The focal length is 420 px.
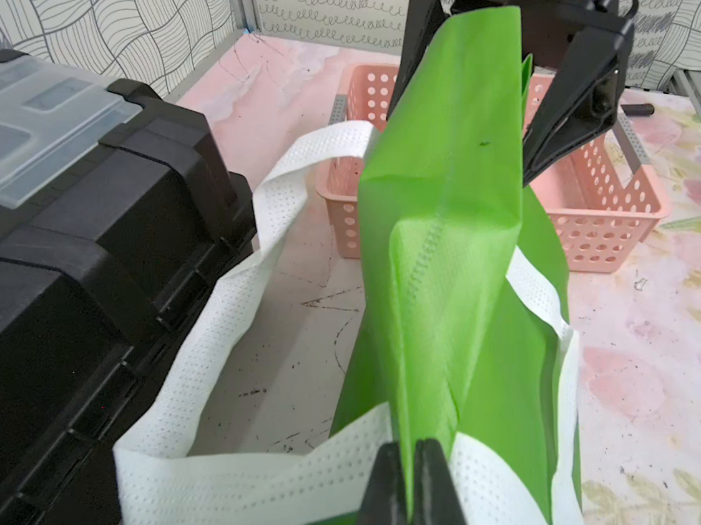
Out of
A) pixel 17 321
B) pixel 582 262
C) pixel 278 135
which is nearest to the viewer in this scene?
pixel 17 321

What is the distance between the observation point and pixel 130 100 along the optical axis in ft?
0.83

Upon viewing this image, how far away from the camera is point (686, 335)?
335mm

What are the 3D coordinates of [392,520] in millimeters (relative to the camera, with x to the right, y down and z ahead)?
(8, 41, 74)

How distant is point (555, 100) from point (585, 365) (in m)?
0.23

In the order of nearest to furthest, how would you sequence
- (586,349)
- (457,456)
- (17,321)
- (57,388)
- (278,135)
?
(457,456) → (17,321) → (57,388) → (586,349) → (278,135)

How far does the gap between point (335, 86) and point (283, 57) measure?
0.11 metres

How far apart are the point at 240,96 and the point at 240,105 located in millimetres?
22

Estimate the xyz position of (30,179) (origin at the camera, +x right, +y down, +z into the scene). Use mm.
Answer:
(-146, -37, 215)

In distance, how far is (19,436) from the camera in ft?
0.67

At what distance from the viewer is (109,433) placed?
229mm

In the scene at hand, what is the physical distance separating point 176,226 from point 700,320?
0.43 m

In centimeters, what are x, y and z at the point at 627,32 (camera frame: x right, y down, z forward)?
(13.2, -10.3, 17.7)

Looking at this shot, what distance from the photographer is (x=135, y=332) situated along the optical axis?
237 millimetres

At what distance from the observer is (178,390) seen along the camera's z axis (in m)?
0.19

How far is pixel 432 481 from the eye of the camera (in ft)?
0.26

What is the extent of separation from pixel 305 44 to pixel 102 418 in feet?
1.95

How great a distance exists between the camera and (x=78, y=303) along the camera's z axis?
211 mm

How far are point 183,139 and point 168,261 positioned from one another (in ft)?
0.21

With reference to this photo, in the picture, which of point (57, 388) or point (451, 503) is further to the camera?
point (57, 388)

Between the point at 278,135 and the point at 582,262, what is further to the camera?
the point at 278,135

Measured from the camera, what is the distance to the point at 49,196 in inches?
8.19

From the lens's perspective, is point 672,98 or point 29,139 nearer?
point 29,139
